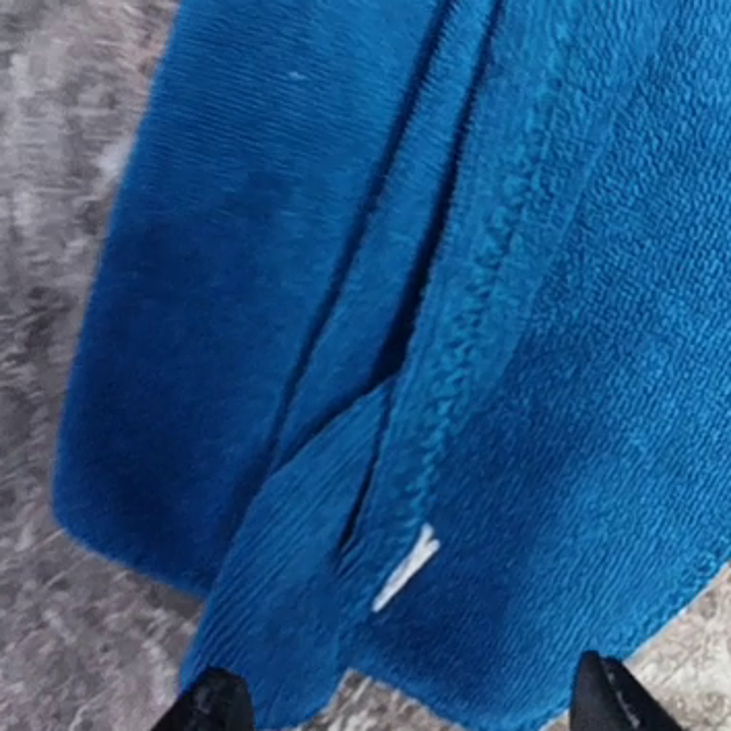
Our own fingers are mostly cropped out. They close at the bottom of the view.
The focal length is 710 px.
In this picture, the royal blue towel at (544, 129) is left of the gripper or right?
right
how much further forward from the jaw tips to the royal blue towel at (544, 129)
approximately 0.046 m
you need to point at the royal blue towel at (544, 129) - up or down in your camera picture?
up
